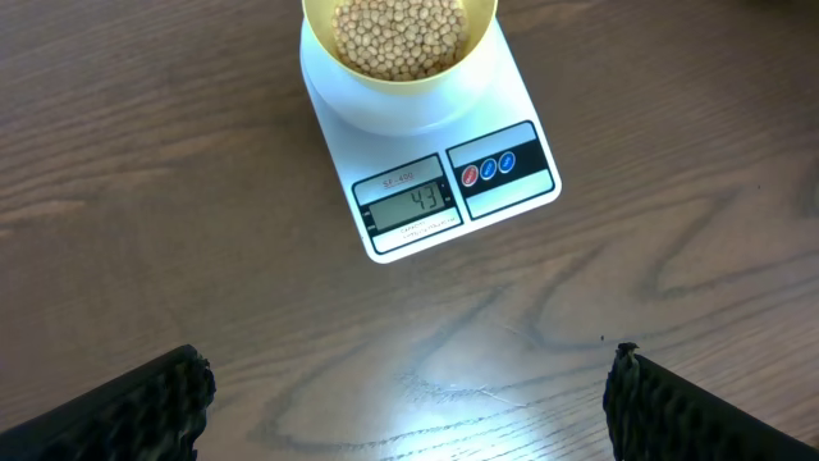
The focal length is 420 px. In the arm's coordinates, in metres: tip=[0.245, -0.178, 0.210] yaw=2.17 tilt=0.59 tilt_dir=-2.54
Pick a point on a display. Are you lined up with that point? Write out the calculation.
Display: pixel (419, 200)
Going straight down, the gripper lands at: (411, 316)
Error right in the picture ~ 0.005 m
Error up in the picture ~ 0.084 m
Picture right, in the arm's axes = (cos(yaw), sin(yaw)) = (cos(2.17), sin(2.17)) = (-0.564, 0.826)
Picture up, in the arm's axes = (-sin(yaw), cos(yaw)) = (-0.826, -0.564)
Move = error right * picture right + error up * picture up = 0.005 * (-0.564, 0.826) + 0.084 * (-0.826, -0.564) = (-0.072, -0.043) m
Target = tip + move = (0.245, -0.178) + (-0.072, -0.043) = (0.173, -0.221) m
Distance to move = sqrt((-0.072)**2 + (-0.043)**2) = 0.084 m
Lined up (within 0.02 m)? 0.084 >= 0.02, so no
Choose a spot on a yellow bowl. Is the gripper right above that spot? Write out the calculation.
Yellow bowl: pixel (407, 87)
Going straight down, the gripper lands at: (411, 316)
Error right in the picture ~ -0.004 m
Error up in the picture ~ 0.142 m
Picture right, in the arm's axes = (cos(yaw), sin(yaw)) = (cos(2.17), sin(2.17)) = (-0.564, 0.826)
Picture up, in the arm's axes = (-sin(yaw), cos(yaw)) = (-0.826, -0.564)
Move = error right * picture right + error up * picture up = -0.004 * (-0.564, 0.826) + 0.142 * (-0.826, -0.564) = (-0.115, -0.083) m
Target = tip + move = (0.245, -0.178) + (-0.115, -0.083) = (0.130, -0.261) m
Distance to move = sqrt((-0.115)**2 + (-0.083)**2) = 0.142 m
Lined up (within 0.02 m)? 0.142 >= 0.02, so no
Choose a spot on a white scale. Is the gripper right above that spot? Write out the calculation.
White scale: pixel (442, 154)
Going straight down, the gripper lands at: (411, 316)
Error right in the picture ~ 0.021 m
Error up in the picture ~ 0.118 m
Picture right, in the arm's axes = (cos(yaw), sin(yaw)) = (cos(2.17), sin(2.17)) = (-0.564, 0.826)
Picture up, in the arm's axes = (-sin(yaw), cos(yaw)) = (-0.826, -0.564)
Move = error right * picture right + error up * picture up = 0.021 * (-0.564, 0.826) + 0.118 * (-0.826, -0.564) = (-0.109, -0.049) m
Target = tip + move = (0.245, -0.178) + (-0.109, -0.049) = (0.136, -0.227) m
Distance to move = sqrt((-0.109)**2 + (-0.049)**2) = 0.120 m
Lined up (within 0.02 m)? 0.120 >= 0.02, so no
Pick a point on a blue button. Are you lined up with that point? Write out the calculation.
Blue button: pixel (507, 159)
Going straight down, the gripper lands at: (411, 316)
Error right in the picture ~ 0.069 m
Error up in the picture ~ 0.115 m
Picture right, in the arm's axes = (cos(yaw), sin(yaw)) = (cos(2.17), sin(2.17)) = (-0.564, 0.826)
Picture up, in the arm's axes = (-sin(yaw), cos(yaw)) = (-0.826, -0.564)
Move = error right * picture right + error up * picture up = 0.069 * (-0.564, 0.826) + 0.115 * (-0.826, -0.564) = (-0.134, -0.008) m
Target = tip + move = (0.245, -0.178) + (-0.134, -0.008) = (0.111, -0.186) m
Distance to move = sqrt((-0.134)**2 + (-0.008)**2) = 0.134 m
Lined up (within 0.02 m)? 0.134 >= 0.02, so no
